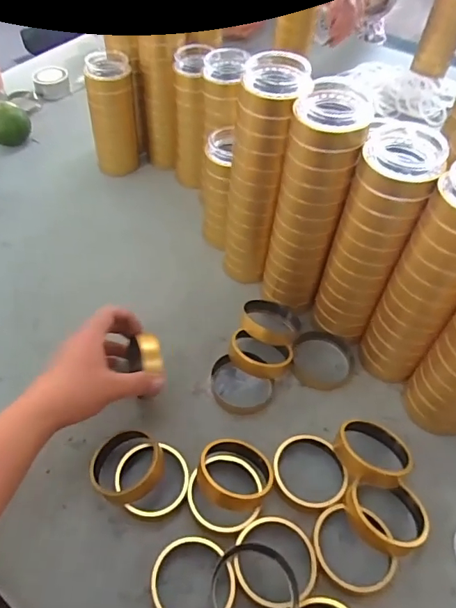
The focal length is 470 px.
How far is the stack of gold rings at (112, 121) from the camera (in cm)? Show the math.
Endpoints: (104, 50), (120, 176)
True span ≈ 19.7 cm
Apparent span = √((120 - 104)² + (176 - 50)²) = 127 px
Depth = focal length × true span / apparent span = 470 × 19.7 / 127 = 72.9 cm
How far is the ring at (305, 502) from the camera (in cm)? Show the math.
Endpoints: (310, 434), (310, 510)
True span ≈ 7.3 cm
Apparent span = 510 - 434 = 76 px
Depth = focal length × true span / apparent span = 470 × 7.3 / 76 = 45.1 cm
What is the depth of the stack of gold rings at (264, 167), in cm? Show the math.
Endpoints: (285, 51), (228, 275)
True span ≈ 26.4 cm
Apparent span = √((285 - 228)² + (275 - 51)²) = 231 px
Depth = focal length × true span / apparent span = 470 × 26.4 / 231 = 53.7 cm
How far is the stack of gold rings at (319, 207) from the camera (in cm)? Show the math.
Endpoints: (341, 85), (271, 300)
True span ≈ 24.5 cm
Apparent span = √((341 - 271)² + (300 - 85)²) = 226 px
Depth = focal length × true span / apparent span = 470 × 24.5 / 226 = 51.0 cm
